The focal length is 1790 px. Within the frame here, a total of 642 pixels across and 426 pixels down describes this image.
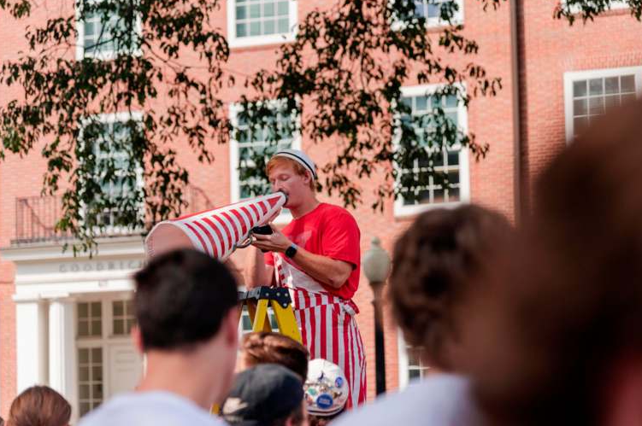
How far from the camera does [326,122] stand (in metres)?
20.0

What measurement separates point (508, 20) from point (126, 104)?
15.6 metres

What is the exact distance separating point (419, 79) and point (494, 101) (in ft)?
45.0

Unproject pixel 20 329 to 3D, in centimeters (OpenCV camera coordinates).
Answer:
(-647, 252, 3838)

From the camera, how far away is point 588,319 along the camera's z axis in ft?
4.28

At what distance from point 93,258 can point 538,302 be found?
118ft

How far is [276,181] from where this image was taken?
28.5ft

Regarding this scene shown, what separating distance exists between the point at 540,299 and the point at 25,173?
37152 mm

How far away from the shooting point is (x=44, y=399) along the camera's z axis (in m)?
7.70

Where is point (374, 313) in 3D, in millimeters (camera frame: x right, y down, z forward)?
(998, 1868, 33077)

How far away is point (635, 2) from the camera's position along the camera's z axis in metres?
18.2

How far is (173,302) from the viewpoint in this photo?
3815 millimetres

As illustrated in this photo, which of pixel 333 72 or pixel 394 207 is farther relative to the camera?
pixel 394 207

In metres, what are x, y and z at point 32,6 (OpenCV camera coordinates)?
(-5.34, -3.83, 33.08)

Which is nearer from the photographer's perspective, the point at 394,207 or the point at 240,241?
the point at 240,241

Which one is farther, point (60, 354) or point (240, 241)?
point (60, 354)

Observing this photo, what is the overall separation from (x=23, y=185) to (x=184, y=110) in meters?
17.9

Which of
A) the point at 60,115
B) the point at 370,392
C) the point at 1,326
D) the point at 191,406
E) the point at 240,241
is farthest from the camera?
the point at 1,326

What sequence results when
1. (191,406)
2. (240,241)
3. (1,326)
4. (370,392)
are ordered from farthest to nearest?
(1,326) → (370,392) → (240,241) → (191,406)

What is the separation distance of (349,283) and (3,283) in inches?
1213

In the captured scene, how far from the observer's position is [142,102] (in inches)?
735

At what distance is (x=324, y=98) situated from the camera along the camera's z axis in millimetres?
19604

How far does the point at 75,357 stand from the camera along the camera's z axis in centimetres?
3955
